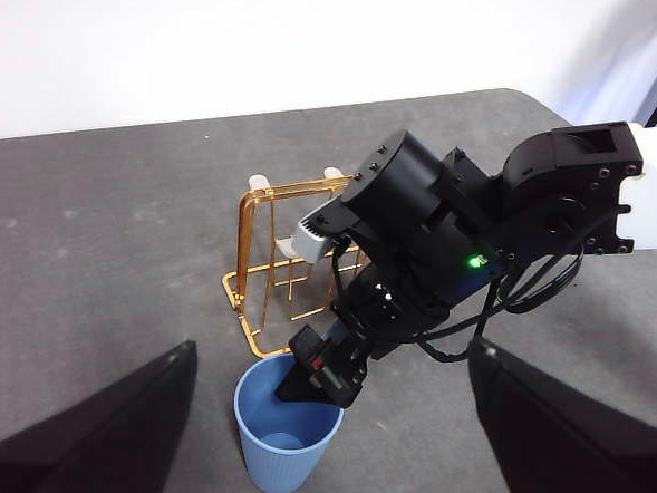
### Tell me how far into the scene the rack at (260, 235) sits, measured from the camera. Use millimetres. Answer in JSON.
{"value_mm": 676}

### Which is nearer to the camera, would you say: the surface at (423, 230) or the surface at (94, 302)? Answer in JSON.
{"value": "surface at (423, 230)"}

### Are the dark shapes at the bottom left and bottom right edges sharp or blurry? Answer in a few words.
blurry, out of focus

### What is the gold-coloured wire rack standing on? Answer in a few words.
a dark grey tabletop

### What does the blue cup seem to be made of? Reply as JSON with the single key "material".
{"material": "plastic"}

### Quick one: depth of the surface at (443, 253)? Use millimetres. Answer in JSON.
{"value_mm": 307}

